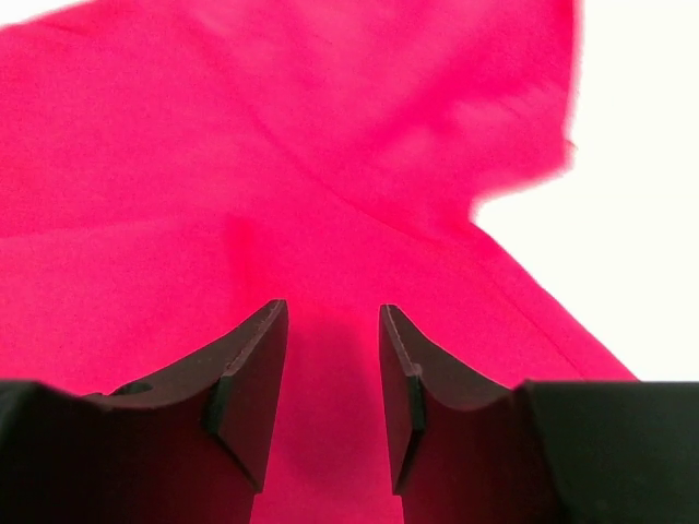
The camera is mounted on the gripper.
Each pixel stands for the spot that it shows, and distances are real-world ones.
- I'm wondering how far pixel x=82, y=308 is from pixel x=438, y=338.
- 6.7 in
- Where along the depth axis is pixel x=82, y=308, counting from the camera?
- 8.1 in
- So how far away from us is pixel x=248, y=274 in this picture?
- 8.0 in
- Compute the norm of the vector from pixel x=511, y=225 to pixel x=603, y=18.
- 4.6 in
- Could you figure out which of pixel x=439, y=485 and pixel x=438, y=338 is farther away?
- pixel x=438, y=338
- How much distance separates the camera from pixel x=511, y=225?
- 8.1 in
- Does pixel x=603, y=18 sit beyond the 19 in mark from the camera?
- nope
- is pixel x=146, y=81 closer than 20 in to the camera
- yep
